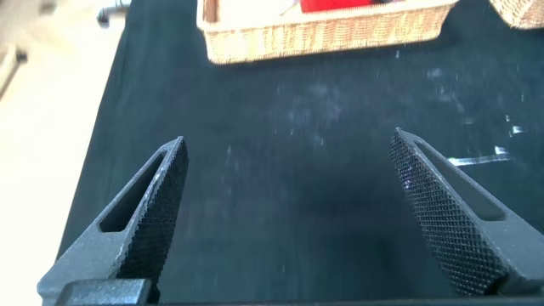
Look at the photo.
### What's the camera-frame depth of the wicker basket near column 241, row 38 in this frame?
~0.428 meters

